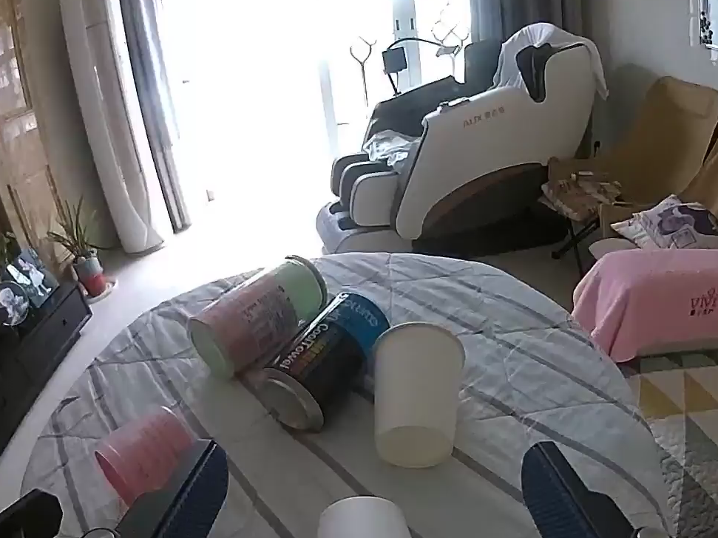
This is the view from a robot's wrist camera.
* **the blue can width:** 5.5 centimetres
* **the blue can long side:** 12.4 centimetres
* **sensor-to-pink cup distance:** 27.2 centimetres
